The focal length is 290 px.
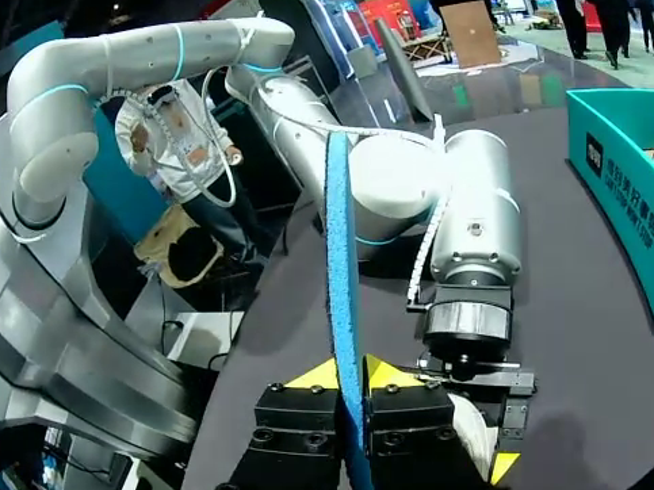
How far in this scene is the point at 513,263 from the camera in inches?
8.74

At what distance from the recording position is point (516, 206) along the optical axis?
10.01 inches

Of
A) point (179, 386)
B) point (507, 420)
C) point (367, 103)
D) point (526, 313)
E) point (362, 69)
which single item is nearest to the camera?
point (507, 420)

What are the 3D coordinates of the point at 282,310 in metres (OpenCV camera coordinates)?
(-0.075, 0.108, 0.462)

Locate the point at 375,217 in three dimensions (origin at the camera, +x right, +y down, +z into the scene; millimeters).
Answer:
(50, -29, 294)

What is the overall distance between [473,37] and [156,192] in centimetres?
461.9

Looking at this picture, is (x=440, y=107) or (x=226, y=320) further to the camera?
(x=440, y=107)

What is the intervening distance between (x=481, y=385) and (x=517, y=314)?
0.125 m

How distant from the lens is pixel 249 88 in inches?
17.53

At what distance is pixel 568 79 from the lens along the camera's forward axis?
7.088 feet

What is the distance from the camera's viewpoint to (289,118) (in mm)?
388

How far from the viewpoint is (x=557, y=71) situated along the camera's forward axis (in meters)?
2.432

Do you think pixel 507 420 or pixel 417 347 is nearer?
pixel 507 420

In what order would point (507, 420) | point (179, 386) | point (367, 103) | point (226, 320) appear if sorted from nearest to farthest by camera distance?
point (507, 420), point (179, 386), point (226, 320), point (367, 103)

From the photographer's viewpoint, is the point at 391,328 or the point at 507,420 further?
the point at 391,328

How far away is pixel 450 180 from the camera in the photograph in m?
0.278

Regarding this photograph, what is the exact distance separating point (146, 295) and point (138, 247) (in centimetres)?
113.0

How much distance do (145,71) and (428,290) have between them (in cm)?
49.7

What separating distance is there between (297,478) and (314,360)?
32.1 centimetres

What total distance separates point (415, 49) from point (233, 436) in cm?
626.4

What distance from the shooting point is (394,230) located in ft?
1.047

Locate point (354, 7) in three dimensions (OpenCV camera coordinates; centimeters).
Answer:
(45.0, -541.1, 484.6)

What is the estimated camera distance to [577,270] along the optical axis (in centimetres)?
25.4
